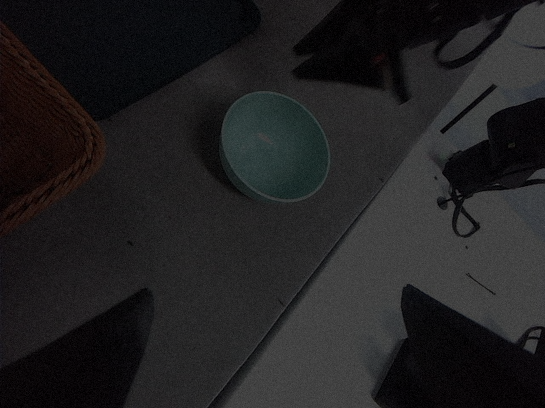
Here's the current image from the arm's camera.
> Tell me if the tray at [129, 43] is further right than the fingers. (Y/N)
N.
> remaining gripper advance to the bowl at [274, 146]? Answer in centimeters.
About 33.7 cm.
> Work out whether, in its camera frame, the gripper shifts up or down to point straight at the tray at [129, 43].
Up.
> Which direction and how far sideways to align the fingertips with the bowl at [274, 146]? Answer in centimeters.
Left by 0.6 cm.
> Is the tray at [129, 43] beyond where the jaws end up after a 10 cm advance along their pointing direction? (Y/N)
Y.
